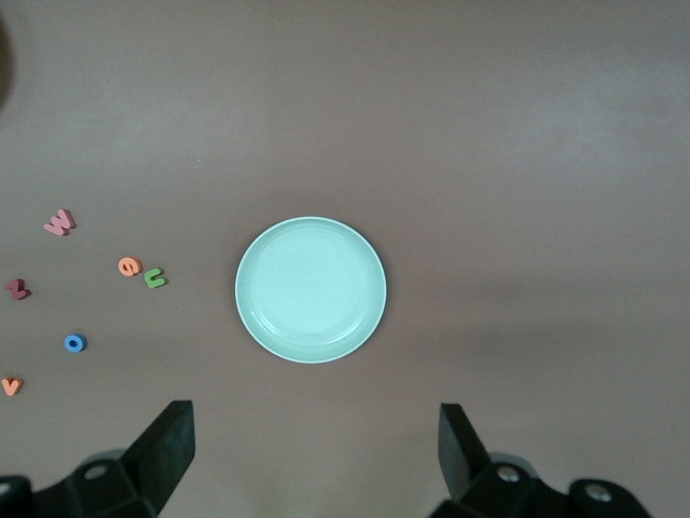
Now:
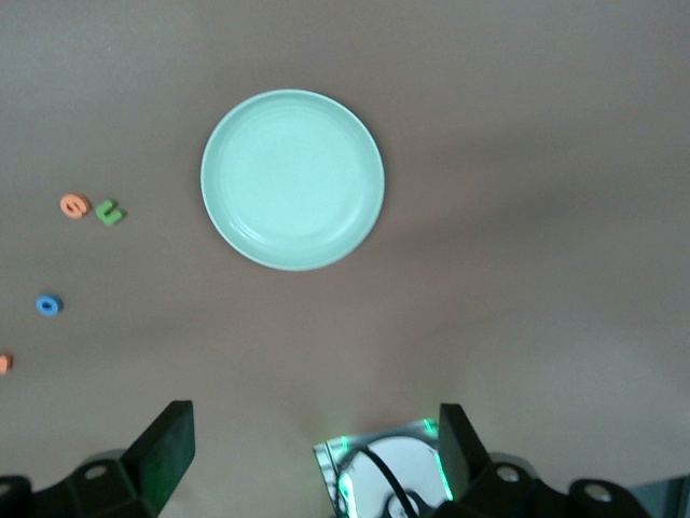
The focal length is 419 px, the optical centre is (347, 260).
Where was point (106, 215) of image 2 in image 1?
[151, 279]
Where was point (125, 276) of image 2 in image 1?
[148, 334]
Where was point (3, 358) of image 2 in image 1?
[15, 382]
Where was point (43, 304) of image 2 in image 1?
[70, 342]
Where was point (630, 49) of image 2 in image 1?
[597, 244]
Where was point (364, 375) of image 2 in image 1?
[332, 475]
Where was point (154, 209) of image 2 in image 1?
[192, 284]
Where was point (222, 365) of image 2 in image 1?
[205, 434]
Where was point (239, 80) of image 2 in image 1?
[289, 202]
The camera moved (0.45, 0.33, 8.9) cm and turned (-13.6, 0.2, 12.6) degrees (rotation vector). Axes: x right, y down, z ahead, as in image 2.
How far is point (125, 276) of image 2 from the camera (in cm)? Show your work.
Same point in image 1: (148, 334)
Lens distortion: small
Corrected for the turn = (148, 334) rotated by (13.6, -0.2, -12.6) degrees = (161, 275)
Parallax in x = 161 - 125 = 36 px
Pixels from centre = 161 - 347 = -186 px
Depth = (focal length × move right - pixels from centre × move ahead) / parallax = (419 × 0.45 - (-186) × 8.9) / 36 = (188.55 - (-1655.4)) / 36 = 1843.95 / 36 = 51.2 cm
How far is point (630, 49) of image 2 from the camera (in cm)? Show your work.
Same point in image 1: (597, 244)
Lens distortion: small
Corrected for the turn = (597, 244) rotated by (13.6, -0.2, -12.6) degrees = (587, 84)
Parallax in x = 587 - 630 = -43 px
Pixels from centre = 587 - 347 = 240 px
Depth = (focal length × move right - pixels from centre × move ahead) / parallax = (419 × 0.45 - 240 × 8.9) / (-43) = (188.55 - 2136) / (-43) = -1947.45 / (-43) = 45.3 cm
